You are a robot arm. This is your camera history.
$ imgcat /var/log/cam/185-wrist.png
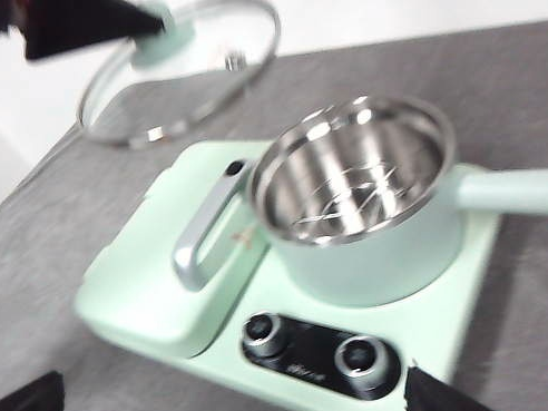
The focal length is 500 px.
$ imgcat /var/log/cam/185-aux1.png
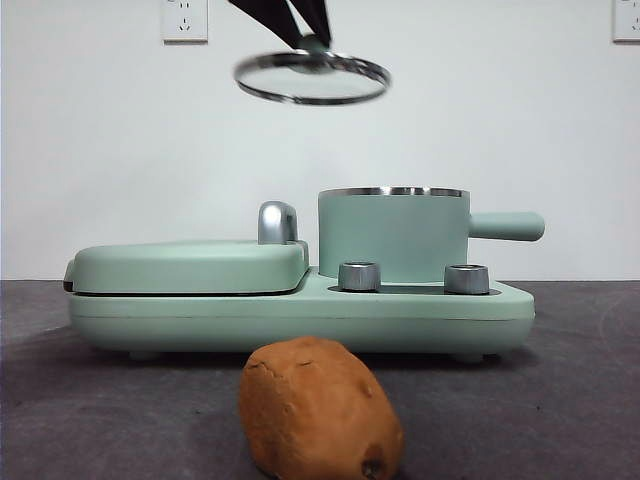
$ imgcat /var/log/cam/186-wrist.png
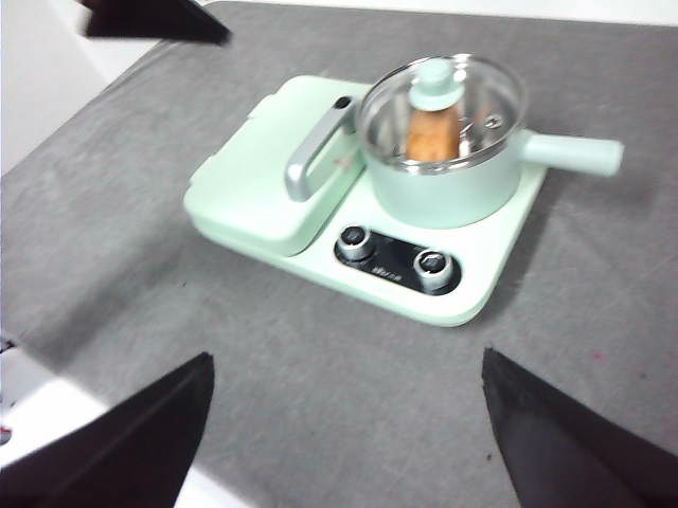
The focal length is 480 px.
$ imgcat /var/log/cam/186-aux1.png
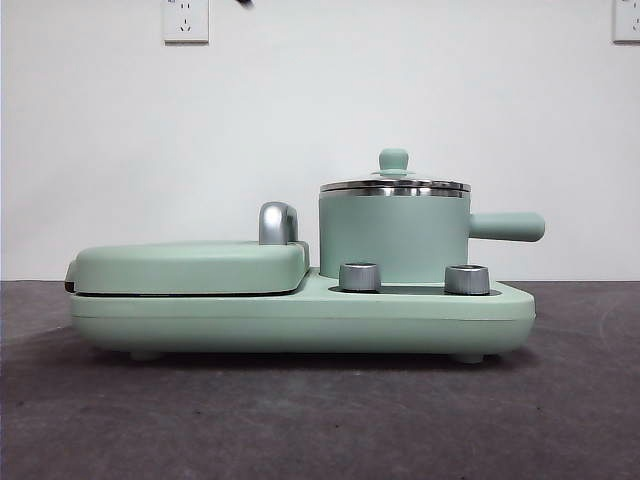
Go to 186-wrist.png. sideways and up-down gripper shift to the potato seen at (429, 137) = 7.6 cm to the right, 1.1 cm up.
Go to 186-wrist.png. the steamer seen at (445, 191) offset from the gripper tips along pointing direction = 31.8 cm.
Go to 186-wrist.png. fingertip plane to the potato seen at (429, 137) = 34.9 cm.
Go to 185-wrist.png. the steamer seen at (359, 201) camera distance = 41.0 cm.
